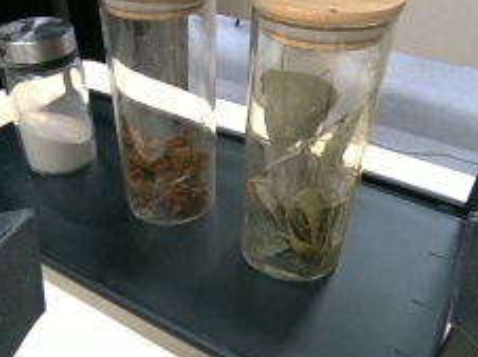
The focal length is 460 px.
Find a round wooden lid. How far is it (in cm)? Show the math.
Pixel: (326, 1)
Edge pixels: (252, 2), (405, 2)
Size in pixels = 405 − 252 = 153 px
Physical size ≈ 6.2 cm
Distance = focal length × physical size ÷ size in pixels = 460 × 6.2 ÷ 153 = 18.6 cm
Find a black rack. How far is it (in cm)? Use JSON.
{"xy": [335, 339], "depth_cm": 24.5}
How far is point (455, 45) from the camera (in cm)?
134.9
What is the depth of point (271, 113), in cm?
21.9
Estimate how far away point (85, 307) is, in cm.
27.4
